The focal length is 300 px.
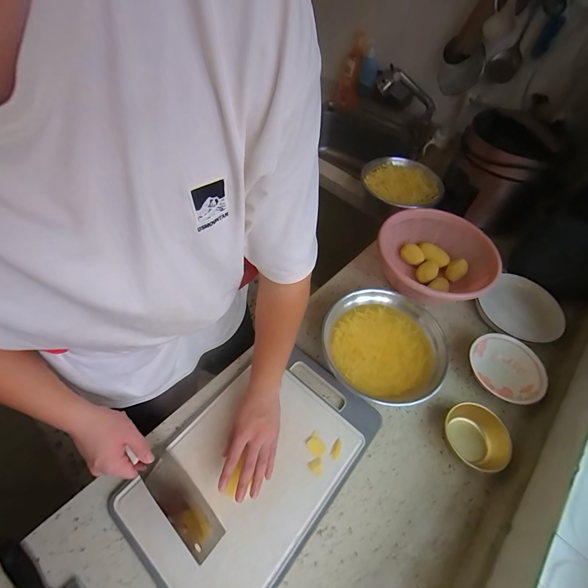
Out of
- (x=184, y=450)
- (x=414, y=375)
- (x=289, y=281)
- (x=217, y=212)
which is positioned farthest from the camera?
(x=414, y=375)

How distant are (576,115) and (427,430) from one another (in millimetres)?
895

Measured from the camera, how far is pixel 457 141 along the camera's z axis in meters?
1.002

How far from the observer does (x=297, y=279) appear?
0.399 metres

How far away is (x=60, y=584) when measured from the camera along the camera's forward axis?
1.476ft

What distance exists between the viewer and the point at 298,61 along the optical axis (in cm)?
22.2

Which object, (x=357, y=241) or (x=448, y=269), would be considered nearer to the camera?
(x=448, y=269)

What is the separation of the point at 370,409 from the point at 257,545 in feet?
0.972

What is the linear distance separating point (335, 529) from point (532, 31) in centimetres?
129.6

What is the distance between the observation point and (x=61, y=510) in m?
0.502

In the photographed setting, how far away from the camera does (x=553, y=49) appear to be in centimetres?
82.0

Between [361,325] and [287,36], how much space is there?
550 millimetres

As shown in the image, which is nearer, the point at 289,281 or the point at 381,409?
the point at 289,281

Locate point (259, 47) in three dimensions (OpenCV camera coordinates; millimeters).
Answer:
(-23, -163, 200)

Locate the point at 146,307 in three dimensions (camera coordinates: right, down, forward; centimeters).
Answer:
(-15.1, 1.4, 31.1)

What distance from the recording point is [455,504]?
53.6 centimetres

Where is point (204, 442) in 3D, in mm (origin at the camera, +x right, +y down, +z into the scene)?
(-166, 274, 561)

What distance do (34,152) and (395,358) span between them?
2.061 ft

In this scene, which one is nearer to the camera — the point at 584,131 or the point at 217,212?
the point at 217,212

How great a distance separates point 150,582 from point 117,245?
524mm

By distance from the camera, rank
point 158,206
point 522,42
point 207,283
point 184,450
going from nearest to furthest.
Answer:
point 158,206 → point 207,283 → point 184,450 → point 522,42

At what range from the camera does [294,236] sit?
35.5 cm

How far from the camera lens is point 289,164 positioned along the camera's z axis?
27.5cm
